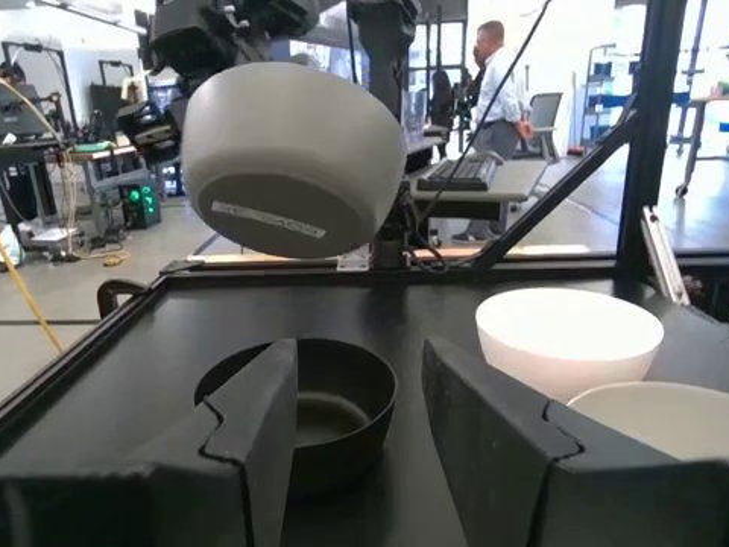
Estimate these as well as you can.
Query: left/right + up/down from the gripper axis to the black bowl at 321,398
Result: left 0.01 m; down 0.21 m
